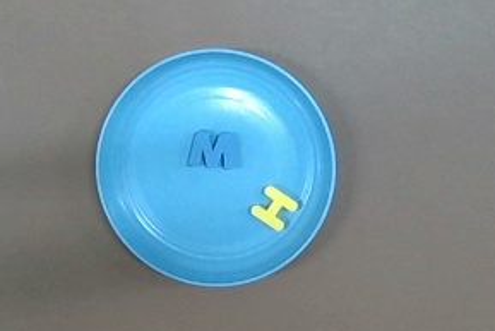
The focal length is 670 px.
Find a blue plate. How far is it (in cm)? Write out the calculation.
Position in the image: (214, 163)
Edges: (96, 168), (334, 168)
Apparent span = 334 - 96 = 238 px
Real span: about 19.7 cm
Distance = focal length * real span / apparent span = 670 * 19.7 / 238 = 55.5 cm
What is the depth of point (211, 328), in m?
0.584
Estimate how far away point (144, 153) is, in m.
0.560
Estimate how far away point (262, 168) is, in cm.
56.0
